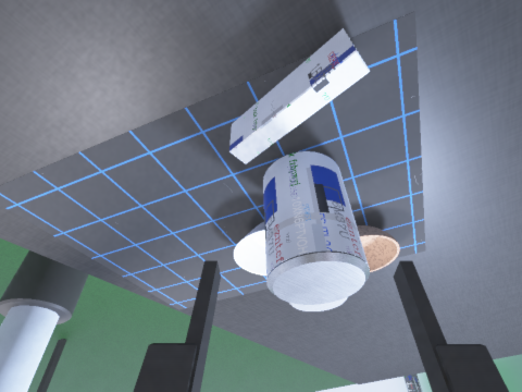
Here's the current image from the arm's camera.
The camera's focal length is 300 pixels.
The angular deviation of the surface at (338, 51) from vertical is 0 deg.
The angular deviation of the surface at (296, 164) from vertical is 0 deg.
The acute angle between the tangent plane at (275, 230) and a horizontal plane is 90 deg.
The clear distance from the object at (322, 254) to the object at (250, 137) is 3.4 centimeters.
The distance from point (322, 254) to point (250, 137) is 9.1 centimeters.
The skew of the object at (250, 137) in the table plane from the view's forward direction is 48 deg.
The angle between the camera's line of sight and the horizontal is 43 deg.
